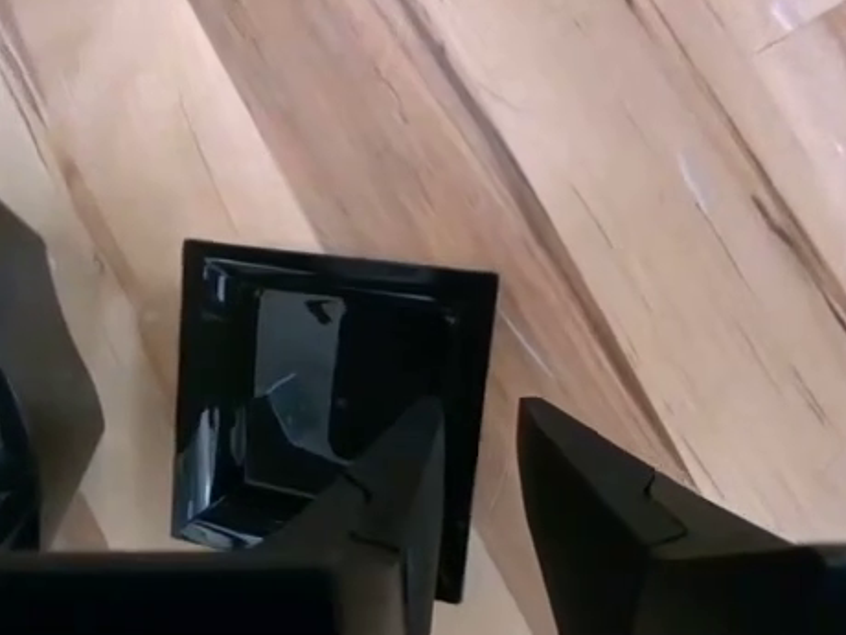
What do the fingertips have to move, sideways, up/down and forward/back, to reach the square black mini plate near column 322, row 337 (millimeters)? Answer: Left by 32 mm, up by 10 mm, forward by 14 mm.
